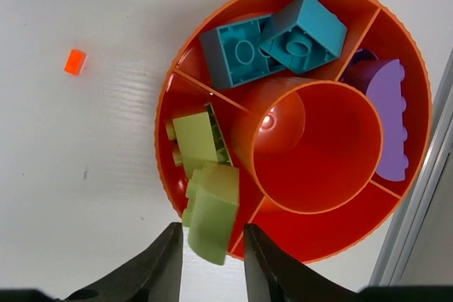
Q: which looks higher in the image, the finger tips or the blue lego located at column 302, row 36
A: The blue lego located at column 302, row 36 is higher in the image.
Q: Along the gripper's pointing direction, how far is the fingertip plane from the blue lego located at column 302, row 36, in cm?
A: Roughly 8.6 centimetres.
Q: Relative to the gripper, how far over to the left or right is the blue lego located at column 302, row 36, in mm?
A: That's 47 millimetres right.
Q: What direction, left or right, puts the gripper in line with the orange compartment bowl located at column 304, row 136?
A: Confirmed: right.
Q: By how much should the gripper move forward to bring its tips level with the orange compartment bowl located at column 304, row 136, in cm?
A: About 9.8 centimetres, forward only.
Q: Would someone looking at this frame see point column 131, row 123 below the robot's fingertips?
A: No.
